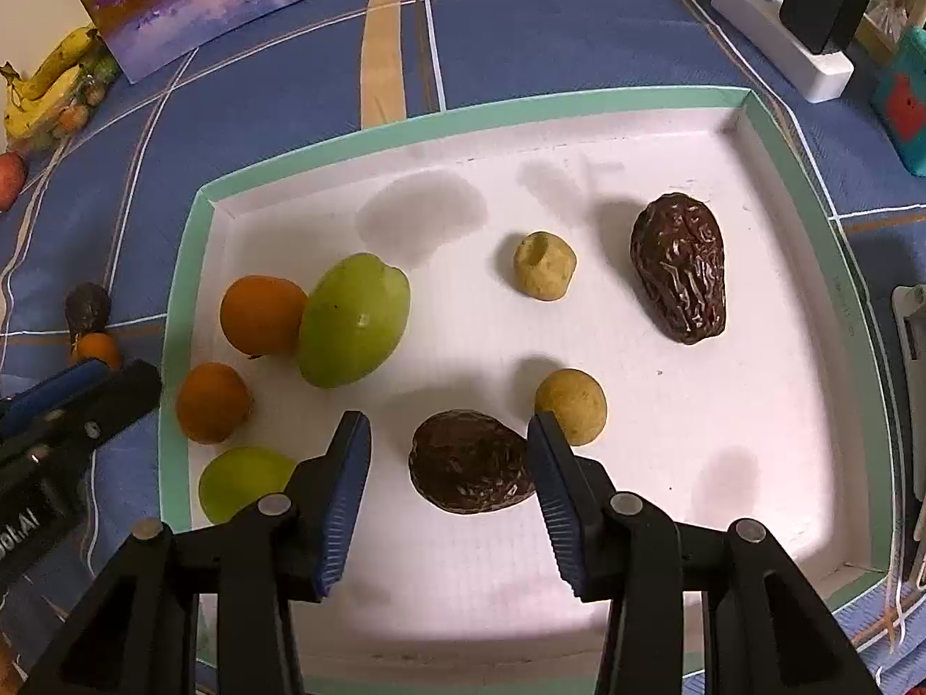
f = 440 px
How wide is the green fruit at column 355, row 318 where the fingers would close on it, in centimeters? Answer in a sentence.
Side to side, the width of the green fruit at column 355, row 318 is about 3.6 centimetres.
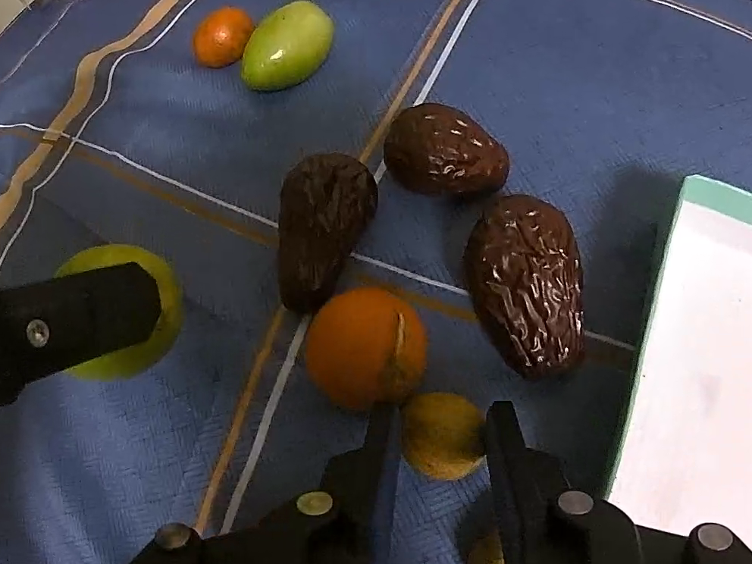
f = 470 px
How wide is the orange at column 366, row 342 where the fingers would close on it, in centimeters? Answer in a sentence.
Side to side, the width of the orange at column 366, row 342 is about 3.4 centimetres.
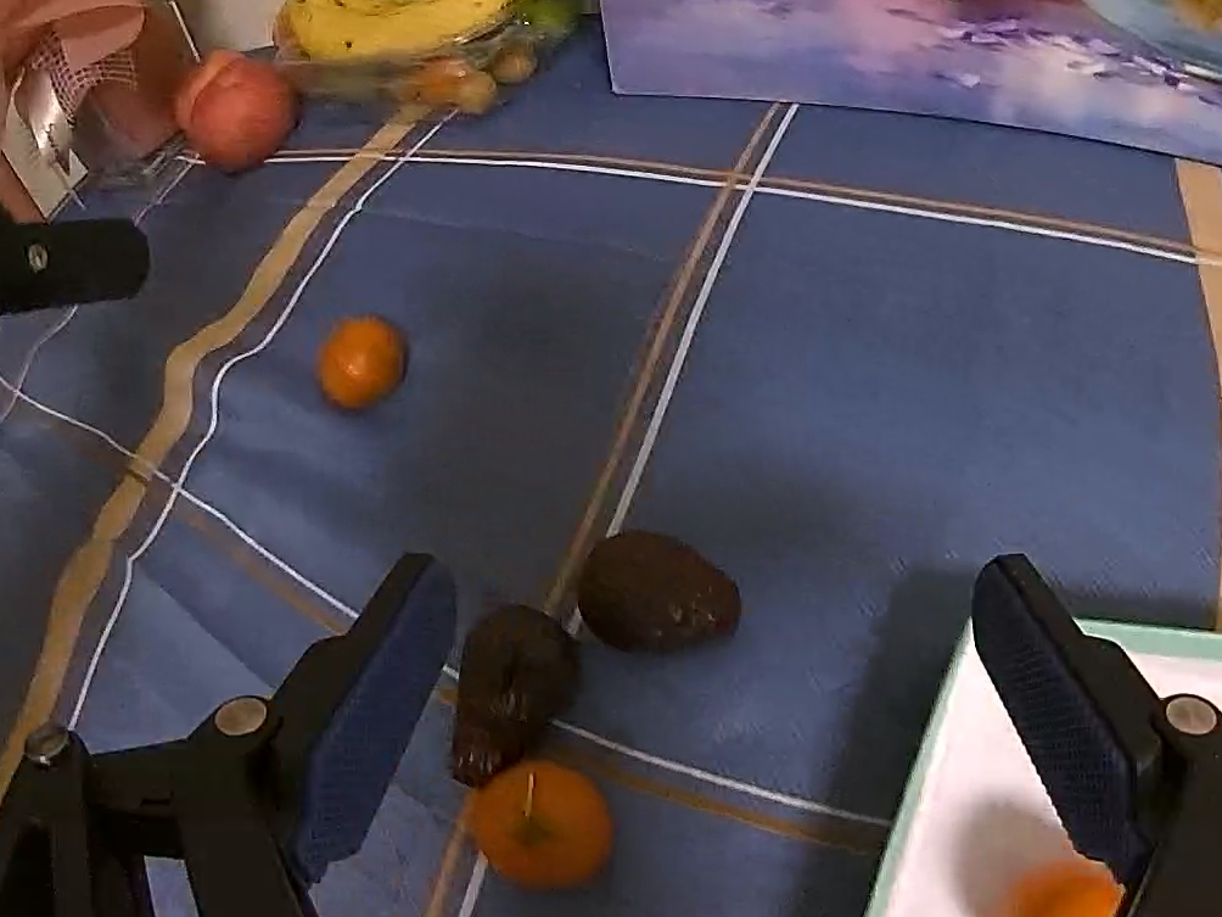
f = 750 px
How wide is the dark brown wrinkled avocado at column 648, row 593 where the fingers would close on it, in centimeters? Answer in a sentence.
Side to side, the width of the dark brown wrinkled avocado at column 648, row 593 is about 4.3 centimetres.
